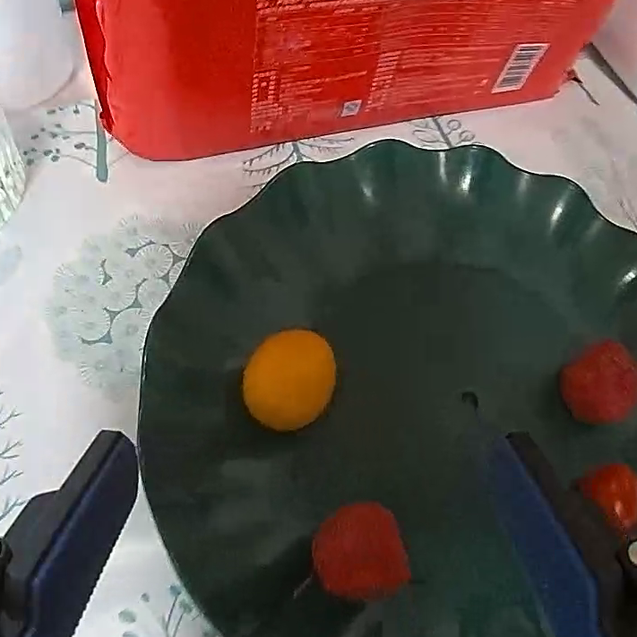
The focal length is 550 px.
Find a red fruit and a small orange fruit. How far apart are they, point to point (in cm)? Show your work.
Red fruit: at (357, 552), depth ≈ 15.1 cm
Small orange fruit: at (288, 378), depth ≈ 18.1 cm
Offset in the image plane ≈ 5.3 cm
Depth offset = 18.1 - 15.1 = 3.0 cm
Distance = √(offset in the image plane² + depth offset²) = √(5.3² + 3.0²) = 6.1 cm
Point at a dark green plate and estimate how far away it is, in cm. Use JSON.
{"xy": [447, 273], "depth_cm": 23.3}
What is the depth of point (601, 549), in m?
0.071
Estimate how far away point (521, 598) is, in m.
0.169
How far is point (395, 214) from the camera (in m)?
0.239
